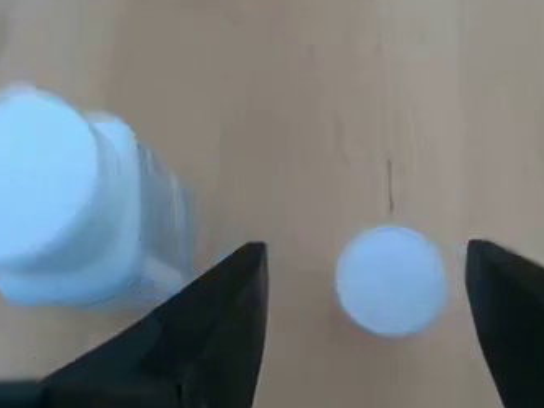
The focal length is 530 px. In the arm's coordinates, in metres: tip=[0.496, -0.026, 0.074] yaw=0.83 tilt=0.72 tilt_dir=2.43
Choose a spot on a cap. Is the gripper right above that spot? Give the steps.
Cap: pixel (392, 281)
Where the gripper would land: (371, 285)
Error right in the image ≈ 0.005 m
Error up in the image ≈ 0.000 m
Image right, in the arm's axes = (cos(yaw), sin(yaw)) = (cos(0.83), sin(0.83)) = (0.675, 0.738)
Image up, in the arm's axes = (-sin(yaw), cos(yaw)) = (-0.738, 0.675)
Move = error right · image right + error up · image up = 0.005 · (0.675, 0.738) + 0.000 · (-0.738, 0.675) = (0.003, 0.004) m
Target = tip + move = (0.496, -0.026) + (0.003, 0.004) = (0.499, -0.022) m
Length of the move = √(0.003² + 0.004²) = 0.005 m
Lined up (within 0.02 m)? 0.005 < 0.02, so yes
